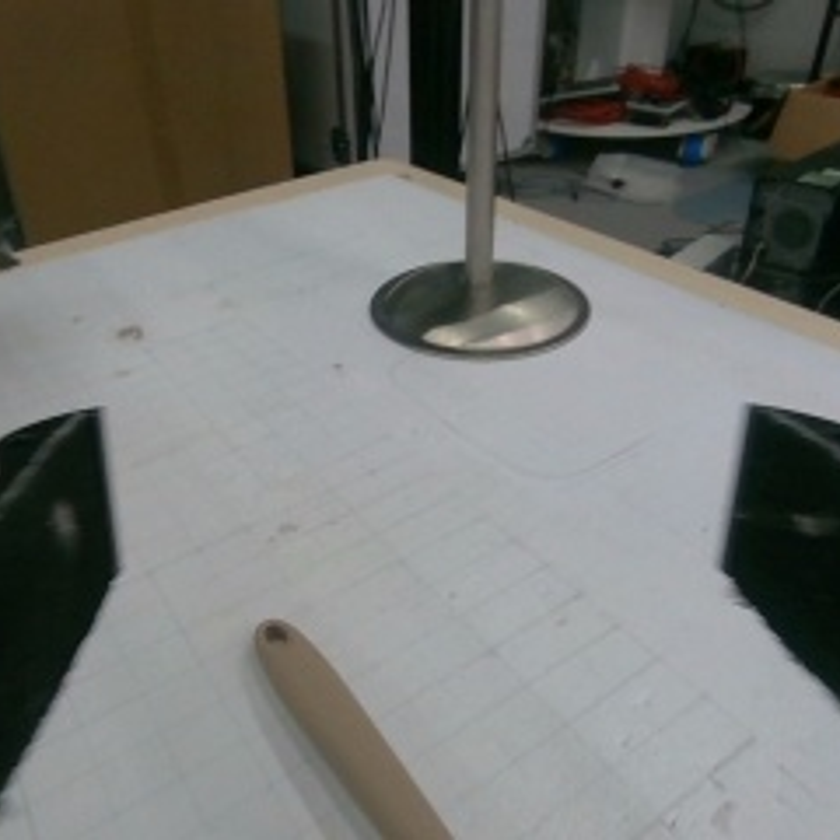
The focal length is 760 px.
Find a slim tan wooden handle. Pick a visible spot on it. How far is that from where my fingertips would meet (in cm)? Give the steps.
Where the fingertips would meet: at (399, 463), depth ≈ 11.2 cm
Slim tan wooden handle: at (327, 708), depth ≈ 26.2 cm
Ahead = object depth - fingertip depth = 26.2 - 11.2 = 15.0 cm
Right of the fingertips ≈ -1.3 cm
Down from the fingertips ≈ 9.4 cm
Total distance = √(ahead² + right² + down²) = √(15.0² + (-1.3)² + 9.4²) = 17.7 cm
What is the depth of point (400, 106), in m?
1.905
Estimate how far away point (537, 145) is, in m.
2.886
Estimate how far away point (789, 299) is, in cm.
161.5
